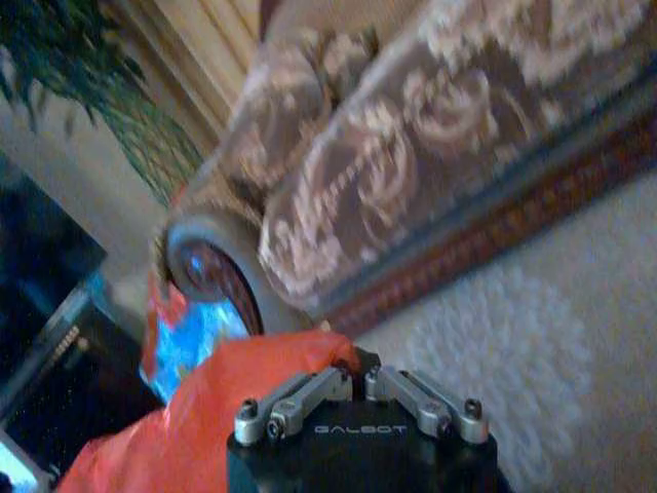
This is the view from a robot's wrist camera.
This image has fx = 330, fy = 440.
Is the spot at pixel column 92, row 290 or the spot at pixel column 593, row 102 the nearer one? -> spot at pixel column 593, row 102
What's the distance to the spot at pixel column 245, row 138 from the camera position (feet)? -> 2.9
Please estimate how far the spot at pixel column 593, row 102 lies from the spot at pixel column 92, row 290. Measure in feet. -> 7.9
